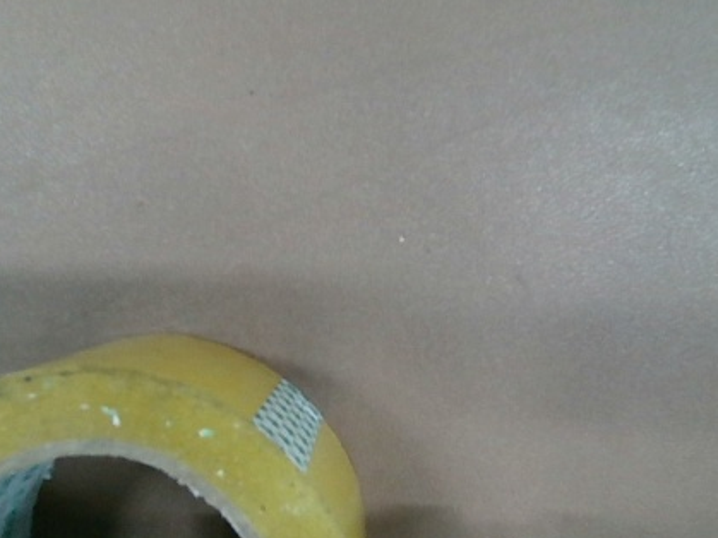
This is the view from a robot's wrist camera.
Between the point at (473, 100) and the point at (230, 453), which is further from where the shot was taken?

The point at (473, 100).

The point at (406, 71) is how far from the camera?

~16.8 centimetres.

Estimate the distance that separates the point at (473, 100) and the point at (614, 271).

~5.5 centimetres.

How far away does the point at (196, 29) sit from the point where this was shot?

~16.8 centimetres.

